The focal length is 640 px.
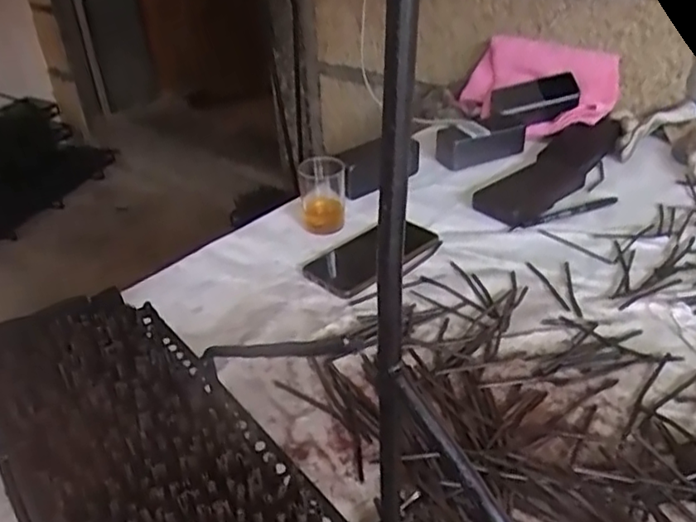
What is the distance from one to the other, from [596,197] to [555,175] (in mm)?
70

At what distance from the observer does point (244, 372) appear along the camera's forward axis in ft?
1.944

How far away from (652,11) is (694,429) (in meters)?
0.778

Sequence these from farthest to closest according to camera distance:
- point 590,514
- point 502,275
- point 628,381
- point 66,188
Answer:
point 66,188 → point 502,275 → point 628,381 → point 590,514

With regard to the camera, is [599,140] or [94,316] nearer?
[94,316]

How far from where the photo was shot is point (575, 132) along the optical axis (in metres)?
1.003

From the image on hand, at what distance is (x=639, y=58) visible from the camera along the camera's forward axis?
42.35 inches

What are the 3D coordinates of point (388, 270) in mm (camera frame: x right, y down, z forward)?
(16, 4, 248)

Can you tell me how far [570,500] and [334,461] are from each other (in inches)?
7.02

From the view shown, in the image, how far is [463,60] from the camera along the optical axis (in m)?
1.317

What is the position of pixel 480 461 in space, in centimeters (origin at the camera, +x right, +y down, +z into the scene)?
(10.1, 15.3, 48.5)

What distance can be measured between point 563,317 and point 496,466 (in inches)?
8.80

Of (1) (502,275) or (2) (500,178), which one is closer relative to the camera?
(1) (502,275)

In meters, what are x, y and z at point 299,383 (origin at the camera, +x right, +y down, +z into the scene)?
(-0.044, 0.112, 0.584)

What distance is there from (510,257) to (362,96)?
0.851 metres

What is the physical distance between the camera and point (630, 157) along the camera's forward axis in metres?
0.973

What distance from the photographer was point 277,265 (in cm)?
74.1

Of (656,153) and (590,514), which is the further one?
(656,153)

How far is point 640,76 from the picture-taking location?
108.0 centimetres

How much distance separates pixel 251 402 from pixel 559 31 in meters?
0.936

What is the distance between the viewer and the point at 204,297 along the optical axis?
2.304 ft

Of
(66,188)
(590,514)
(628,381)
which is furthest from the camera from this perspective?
(66,188)

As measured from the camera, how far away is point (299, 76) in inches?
58.83
